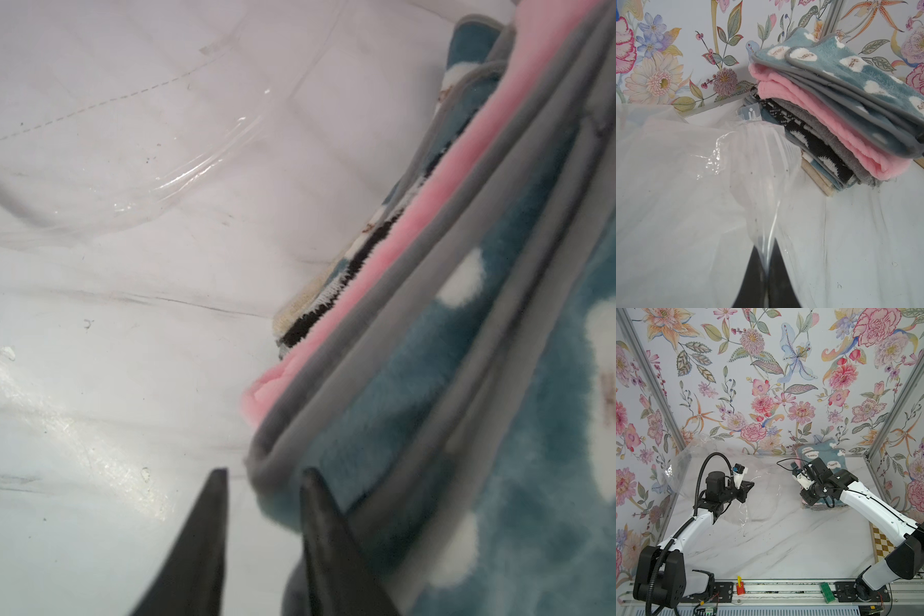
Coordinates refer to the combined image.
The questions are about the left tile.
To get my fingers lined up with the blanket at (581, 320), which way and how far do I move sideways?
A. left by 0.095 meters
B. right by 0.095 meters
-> B. right by 0.095 meters
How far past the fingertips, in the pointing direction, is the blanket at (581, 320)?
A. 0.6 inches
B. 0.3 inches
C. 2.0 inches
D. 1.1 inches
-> D. 1.1 inches
